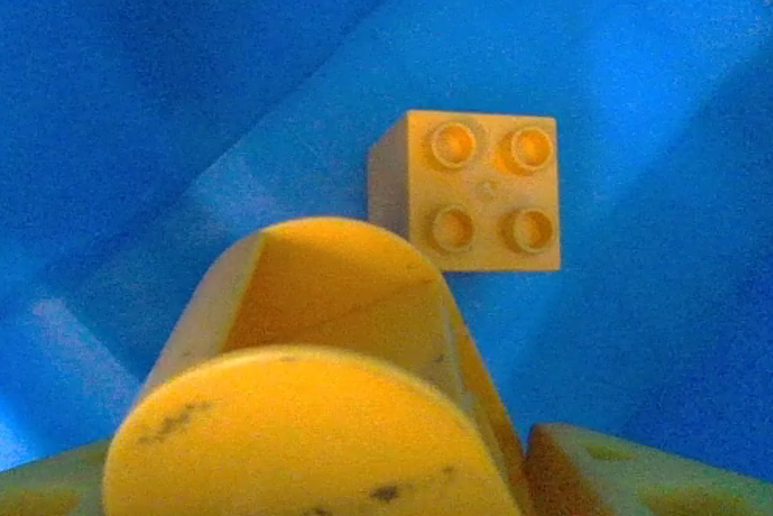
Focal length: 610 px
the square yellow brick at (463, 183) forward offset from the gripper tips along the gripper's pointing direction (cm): 4
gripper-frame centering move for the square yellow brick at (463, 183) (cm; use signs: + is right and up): (+2, +3)
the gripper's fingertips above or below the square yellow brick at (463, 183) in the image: below
